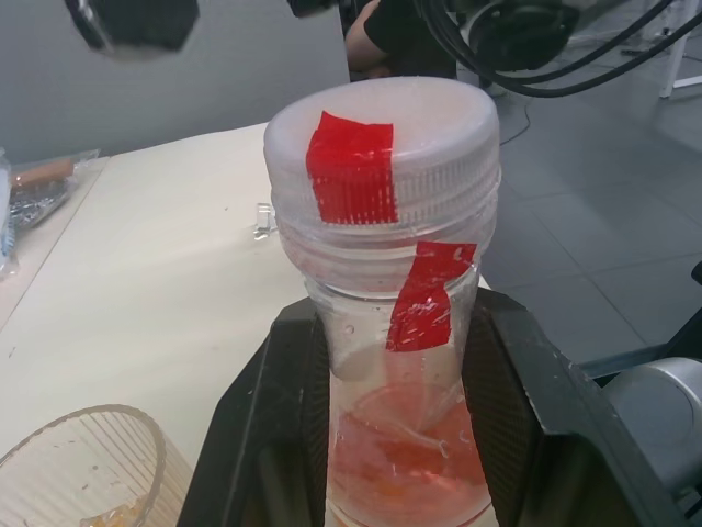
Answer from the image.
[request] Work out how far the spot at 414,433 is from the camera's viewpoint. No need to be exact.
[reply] 9 centimetres
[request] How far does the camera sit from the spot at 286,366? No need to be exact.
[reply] 7 centimetres
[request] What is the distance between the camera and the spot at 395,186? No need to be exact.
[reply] 6 centimetres
